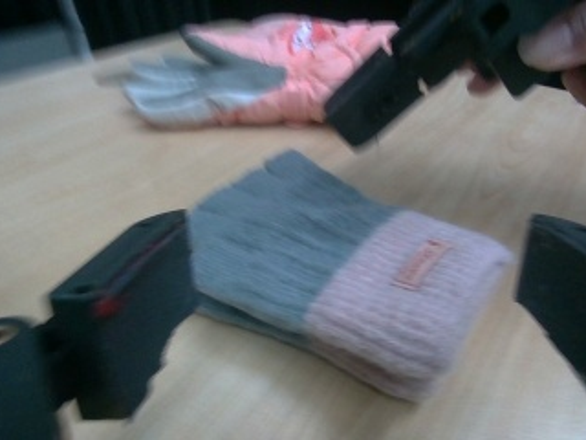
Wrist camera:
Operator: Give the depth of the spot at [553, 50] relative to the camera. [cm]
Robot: 14.3
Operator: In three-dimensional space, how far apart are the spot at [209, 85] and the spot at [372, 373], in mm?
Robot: 263
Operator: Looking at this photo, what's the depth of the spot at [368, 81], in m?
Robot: 0.163
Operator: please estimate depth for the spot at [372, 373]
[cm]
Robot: 14.6
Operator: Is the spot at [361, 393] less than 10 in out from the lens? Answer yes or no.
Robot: Yes
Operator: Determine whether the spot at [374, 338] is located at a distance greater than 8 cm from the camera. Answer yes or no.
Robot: Yes
